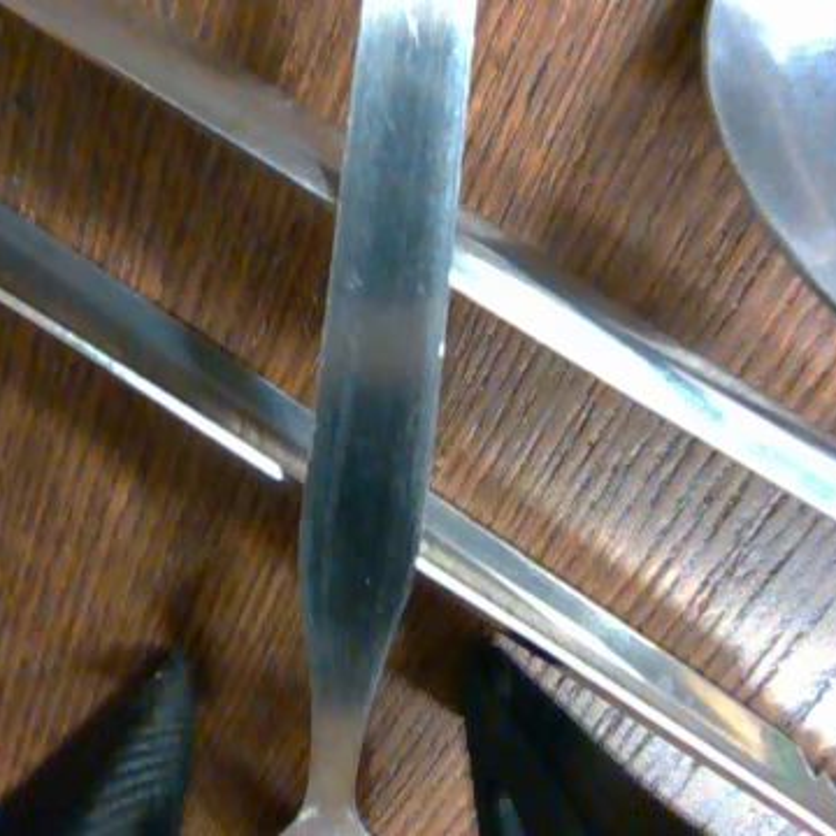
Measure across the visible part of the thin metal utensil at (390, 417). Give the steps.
Real span ≈ 1.1 cm
Edge pixels: (316, 409), (436, 423)
Span in the image = √((436 - 316)² + (423 - 409)²) = 121 px
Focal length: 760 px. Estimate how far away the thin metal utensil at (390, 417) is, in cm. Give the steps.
Depth = focal length × real span / span in the image = 760 × 1.1 / 121 = 6.9 cm
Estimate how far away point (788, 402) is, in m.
0.080
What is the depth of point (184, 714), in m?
0.090
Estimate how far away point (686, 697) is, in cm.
9.4
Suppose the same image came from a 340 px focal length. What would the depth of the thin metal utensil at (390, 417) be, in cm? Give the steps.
Depth = focal length × real span / span in the image = 340 × 1.1 / 121 = 3.1 cm
